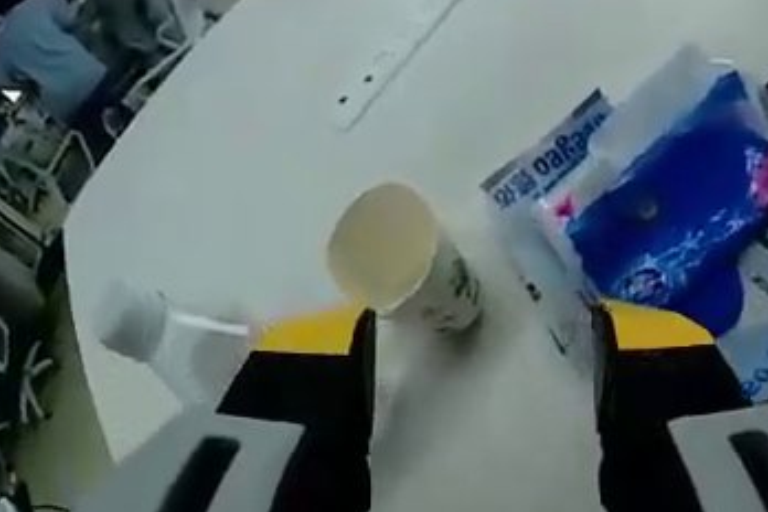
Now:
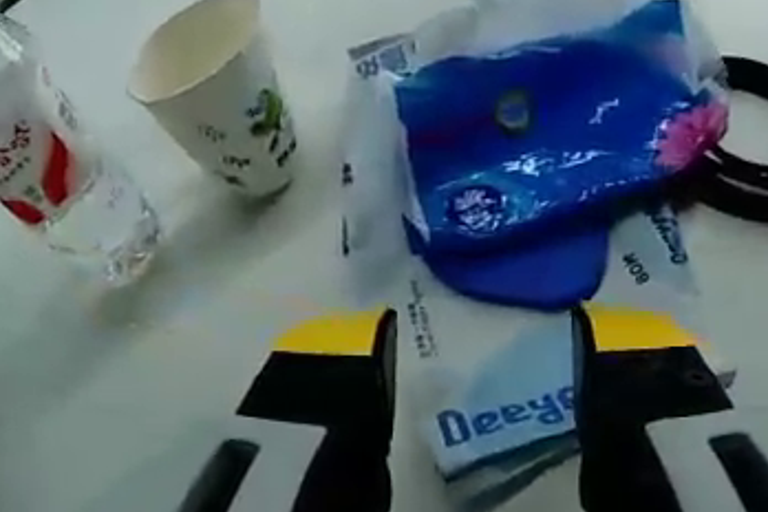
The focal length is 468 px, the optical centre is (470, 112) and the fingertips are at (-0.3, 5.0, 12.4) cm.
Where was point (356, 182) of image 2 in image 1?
[545, 296]
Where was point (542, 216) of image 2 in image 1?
[692, 275]
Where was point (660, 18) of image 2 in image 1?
[728, 90]
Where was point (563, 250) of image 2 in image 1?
[710, 291]
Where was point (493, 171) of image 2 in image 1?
[646, 256]
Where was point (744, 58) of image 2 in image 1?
out of view
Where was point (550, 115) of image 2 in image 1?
[672, 199]
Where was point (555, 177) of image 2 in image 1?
[690, 244]
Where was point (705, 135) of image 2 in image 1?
out of view
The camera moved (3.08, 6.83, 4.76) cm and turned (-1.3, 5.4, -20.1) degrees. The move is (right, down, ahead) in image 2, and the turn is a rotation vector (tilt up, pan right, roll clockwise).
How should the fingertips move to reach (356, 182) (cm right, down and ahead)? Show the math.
Match in image 1: (545, 296)
Lens distortion: too large to triangulate
Depth by eye ≈ 19.6 cm
Right of the camera = (x − centre x) × depth / focal length = (356 − 470) × 19.6 / 468 = -4.8 cm
Down from the camera = (y − centre y) × depth / focal length = (182 − 112) × 19.6 / 468 = 2.9 cm
From the fingertips = (right, down, depth) − fingertips = (-4.8, 2.9, 19.6) − (-0.3, 5.0, 12.4) = (-4.5, -2.1, 7.2) cm
Between the fingers? no
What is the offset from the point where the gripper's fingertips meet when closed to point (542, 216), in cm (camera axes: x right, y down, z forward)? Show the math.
Match in image 1: (692, 275)
Lens distortion: too large to triangulate
Depth by eye ≈ 16.6 cm
Right of the camera = (x − centre x) × depth / focal length = (542 − 470) × 16.6 / 468 = 2.6 cm
Down from the camera = (y − centre y) × depth / focal length = (216 − 112) × 16.6 / 468 = 3.7 cm
From the fingertips = (right, down, depth) − fingertips = (2.6, 3.7, 16.6) − (-0.3, 5.0, 12.4) = (2.9, -1.3, 4.2) cm
Between the fingers? no
